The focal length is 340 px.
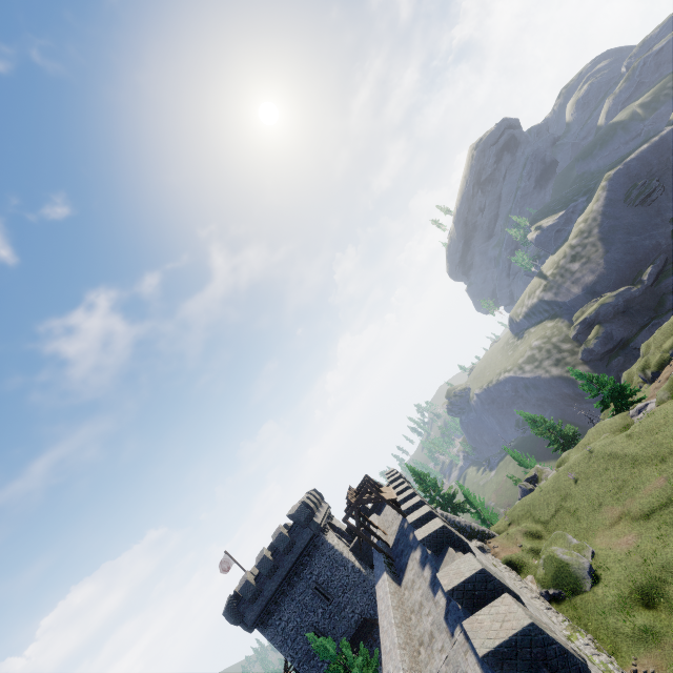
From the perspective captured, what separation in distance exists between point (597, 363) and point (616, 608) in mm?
71416

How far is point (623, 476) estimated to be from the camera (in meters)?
27.5

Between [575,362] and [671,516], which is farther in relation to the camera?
[575,362]

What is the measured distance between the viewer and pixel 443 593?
14344 mm

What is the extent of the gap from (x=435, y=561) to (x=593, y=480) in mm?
24996

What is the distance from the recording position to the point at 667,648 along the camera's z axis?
16.5m

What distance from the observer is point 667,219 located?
78688 mm

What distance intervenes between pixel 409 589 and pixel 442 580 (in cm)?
931

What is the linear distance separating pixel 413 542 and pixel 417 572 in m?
3.79

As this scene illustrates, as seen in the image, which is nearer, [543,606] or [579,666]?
[579,666]

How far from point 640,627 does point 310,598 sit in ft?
81.5

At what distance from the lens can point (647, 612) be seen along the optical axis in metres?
18.5

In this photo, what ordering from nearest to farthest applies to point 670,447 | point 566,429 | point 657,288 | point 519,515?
point 670,447 → point 519,515 → point 566,429 → point 657,288

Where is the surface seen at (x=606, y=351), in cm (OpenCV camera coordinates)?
(5836, 330, 7281)

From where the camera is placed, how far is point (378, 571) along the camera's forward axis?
2089 centimetres

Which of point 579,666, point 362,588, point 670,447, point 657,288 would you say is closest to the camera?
point 579,666

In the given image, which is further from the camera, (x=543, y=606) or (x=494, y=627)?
(x=543, y=606)

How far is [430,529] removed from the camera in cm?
1494

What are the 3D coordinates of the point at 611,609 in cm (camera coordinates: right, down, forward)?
(1583, 1571, 1938)

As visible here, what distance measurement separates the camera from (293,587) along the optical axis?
31.9m

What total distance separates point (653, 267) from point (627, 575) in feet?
260

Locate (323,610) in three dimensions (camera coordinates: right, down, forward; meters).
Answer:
(-1.22, 25.40, 31.20)

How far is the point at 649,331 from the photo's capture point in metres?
69.6
